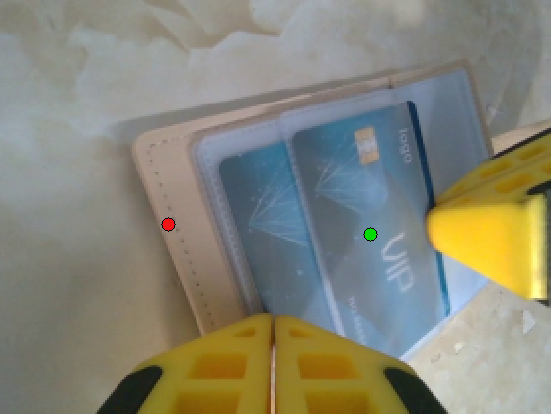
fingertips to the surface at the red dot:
Left by 2.7cm, up by 3.0cm and forward by 0.8cm.
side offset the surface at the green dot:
Right by 3.3cm.
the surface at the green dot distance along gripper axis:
3.0cm.
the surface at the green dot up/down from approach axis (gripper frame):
Up by 1.5cm.
